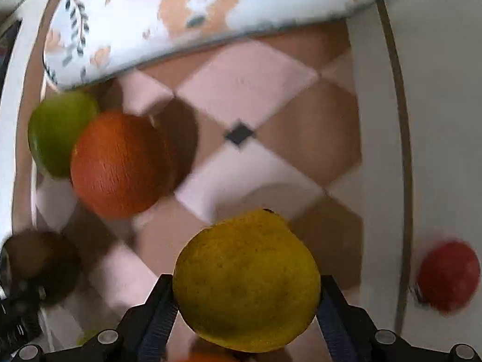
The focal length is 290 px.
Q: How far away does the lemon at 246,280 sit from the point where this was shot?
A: Roughly 8.4cm.
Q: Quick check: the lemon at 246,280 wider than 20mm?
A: Yes
